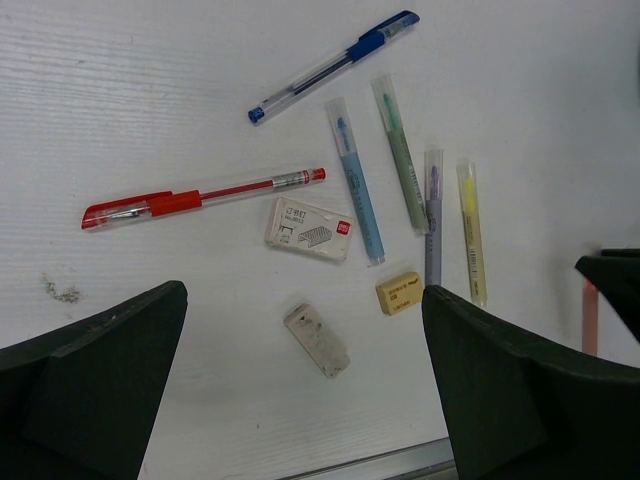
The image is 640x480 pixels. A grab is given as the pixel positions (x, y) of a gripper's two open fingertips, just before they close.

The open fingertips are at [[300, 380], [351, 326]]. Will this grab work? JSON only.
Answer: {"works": true}

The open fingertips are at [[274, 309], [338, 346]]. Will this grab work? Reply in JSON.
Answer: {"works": false, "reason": "finger_hits_object"}

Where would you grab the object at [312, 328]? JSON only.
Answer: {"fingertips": [[293, 362], [340, 320]]}

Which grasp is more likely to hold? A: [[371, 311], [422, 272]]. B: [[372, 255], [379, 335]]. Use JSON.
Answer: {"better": "A", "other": "blocked"}

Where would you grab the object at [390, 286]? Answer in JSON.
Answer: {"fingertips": [[389, 264], [405, 318]]}

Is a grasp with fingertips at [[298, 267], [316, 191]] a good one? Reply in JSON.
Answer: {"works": true}

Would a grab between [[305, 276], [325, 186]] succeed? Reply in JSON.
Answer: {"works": true}

